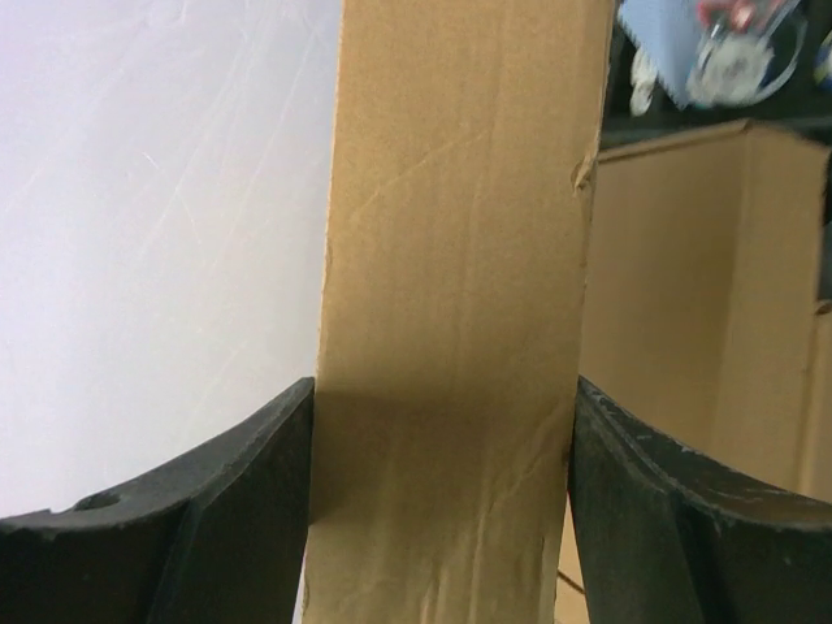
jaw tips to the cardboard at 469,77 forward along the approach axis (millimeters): 29
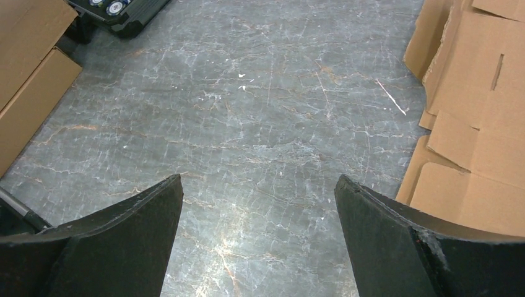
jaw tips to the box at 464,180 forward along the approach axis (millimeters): 85
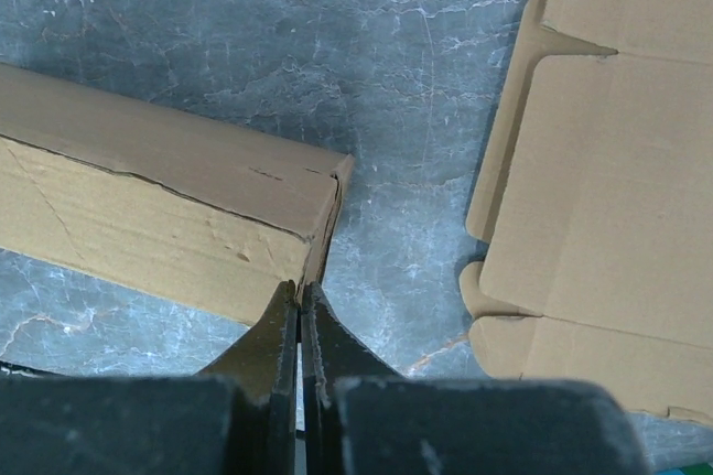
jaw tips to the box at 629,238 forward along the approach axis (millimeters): 120
